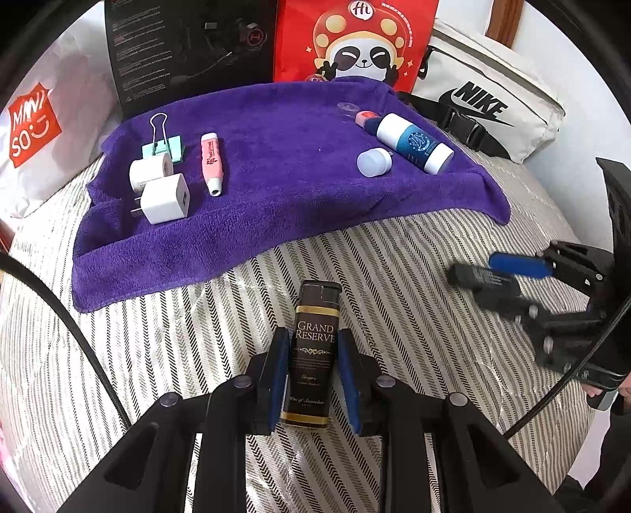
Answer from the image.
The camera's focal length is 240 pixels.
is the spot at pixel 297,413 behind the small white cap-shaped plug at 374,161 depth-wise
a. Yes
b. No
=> b
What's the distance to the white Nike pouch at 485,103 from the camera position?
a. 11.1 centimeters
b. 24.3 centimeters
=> b
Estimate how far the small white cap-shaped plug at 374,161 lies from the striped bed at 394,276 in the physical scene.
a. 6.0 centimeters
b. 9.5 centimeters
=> b
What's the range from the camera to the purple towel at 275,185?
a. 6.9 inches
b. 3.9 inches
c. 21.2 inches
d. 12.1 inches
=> a
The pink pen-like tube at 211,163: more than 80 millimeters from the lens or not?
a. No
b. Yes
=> b
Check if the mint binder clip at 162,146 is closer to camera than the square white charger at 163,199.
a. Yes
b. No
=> b
